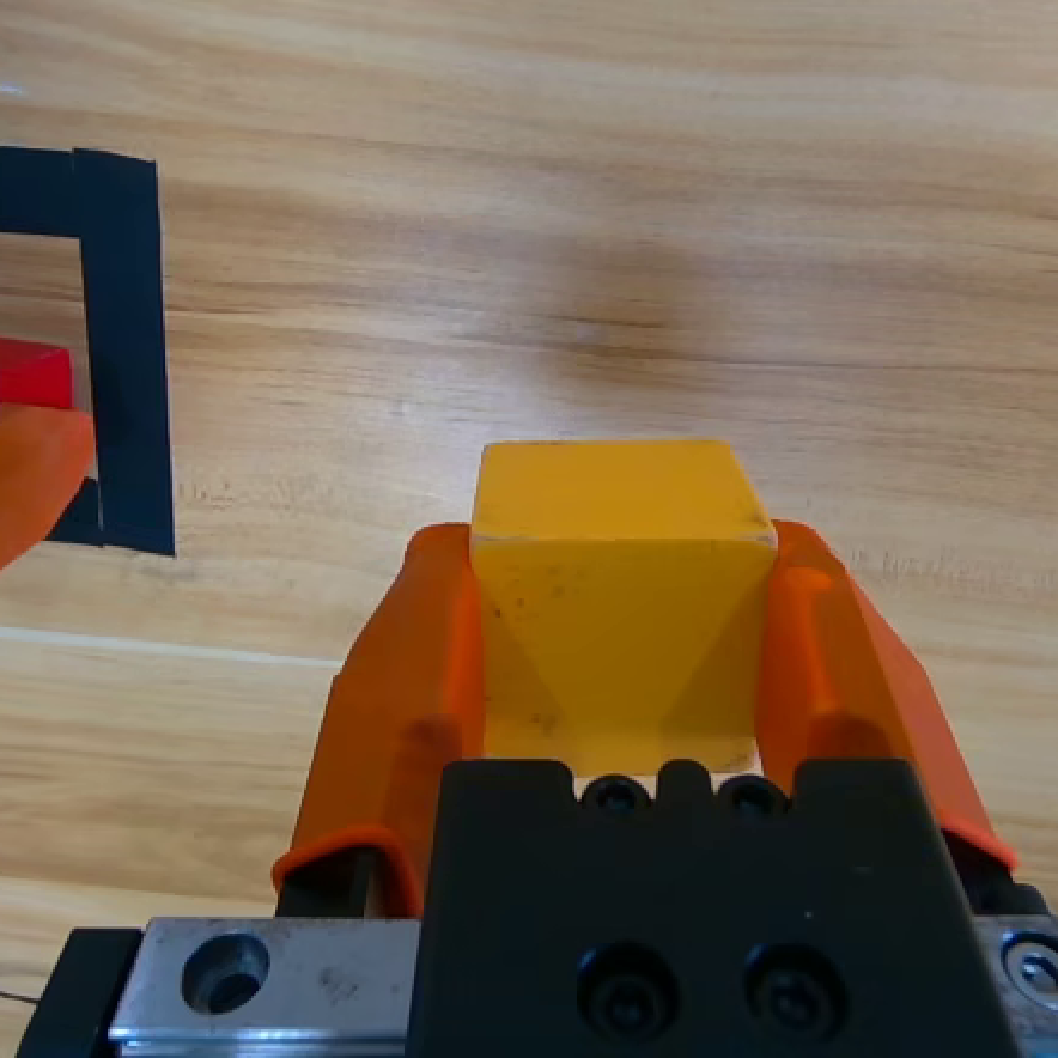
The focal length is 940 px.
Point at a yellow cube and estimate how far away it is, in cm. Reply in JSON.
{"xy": [621, 556], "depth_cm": 12.7}
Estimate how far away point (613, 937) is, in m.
0.068
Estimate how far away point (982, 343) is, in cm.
22.9
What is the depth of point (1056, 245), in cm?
22.0
